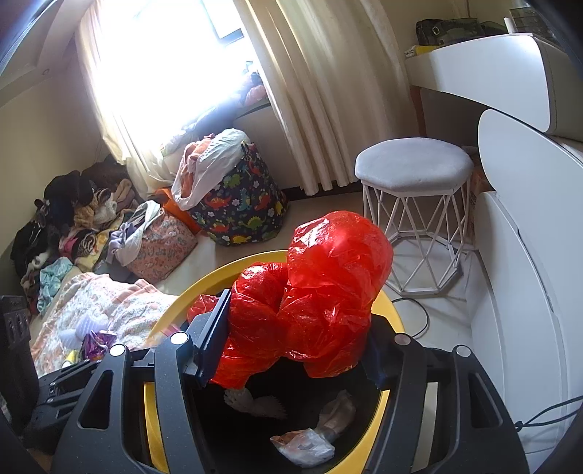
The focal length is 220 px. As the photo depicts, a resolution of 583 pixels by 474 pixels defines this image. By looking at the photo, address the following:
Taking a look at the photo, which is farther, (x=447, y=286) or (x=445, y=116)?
(x=445, y=116)

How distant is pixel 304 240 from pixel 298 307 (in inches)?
1.20

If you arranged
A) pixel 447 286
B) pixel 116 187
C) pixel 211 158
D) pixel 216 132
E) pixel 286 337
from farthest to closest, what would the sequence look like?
pixel 116 187 > pixel 216 132 > pixel 211 158 > pixel 447 286 > pixel 286 337

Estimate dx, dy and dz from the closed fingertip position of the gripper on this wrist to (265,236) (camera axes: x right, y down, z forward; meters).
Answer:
(-0.131, -0.054, 1.071)

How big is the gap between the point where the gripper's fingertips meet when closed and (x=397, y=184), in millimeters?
431

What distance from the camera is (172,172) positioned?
1.556m

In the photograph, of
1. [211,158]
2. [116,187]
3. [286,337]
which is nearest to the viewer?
[286,337]

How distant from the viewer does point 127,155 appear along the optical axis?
1.406m

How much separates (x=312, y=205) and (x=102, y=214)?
62.03 inches

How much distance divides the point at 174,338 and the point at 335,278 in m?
0.067

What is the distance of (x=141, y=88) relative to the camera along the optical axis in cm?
124.3

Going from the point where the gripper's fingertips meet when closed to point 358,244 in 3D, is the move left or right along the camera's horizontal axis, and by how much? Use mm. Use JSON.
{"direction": "right", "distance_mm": 27}

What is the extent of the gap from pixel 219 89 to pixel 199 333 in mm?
1612

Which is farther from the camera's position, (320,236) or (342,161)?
(342,161)

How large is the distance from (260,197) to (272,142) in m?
0.352

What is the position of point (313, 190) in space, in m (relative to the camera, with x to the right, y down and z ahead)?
(0.128, -0.261, 1.172)

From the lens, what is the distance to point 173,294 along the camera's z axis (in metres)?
1.164

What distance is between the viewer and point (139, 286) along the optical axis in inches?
14.56

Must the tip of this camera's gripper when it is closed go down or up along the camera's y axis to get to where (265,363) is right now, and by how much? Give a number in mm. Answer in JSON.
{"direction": "down", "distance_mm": 27}

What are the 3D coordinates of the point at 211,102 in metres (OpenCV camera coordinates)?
(-0.491, -0.861, 1.152)

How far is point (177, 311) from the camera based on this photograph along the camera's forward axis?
238 mm

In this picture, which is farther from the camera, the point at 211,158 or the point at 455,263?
the point at 211,158

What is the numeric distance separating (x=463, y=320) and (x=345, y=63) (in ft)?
3.663

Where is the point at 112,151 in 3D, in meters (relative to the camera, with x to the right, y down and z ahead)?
(-1.548, -0.770, 1.378)

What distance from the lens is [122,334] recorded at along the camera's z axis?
0.258 meters

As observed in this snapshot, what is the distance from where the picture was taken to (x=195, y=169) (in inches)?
38.15

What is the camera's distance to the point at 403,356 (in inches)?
2.52
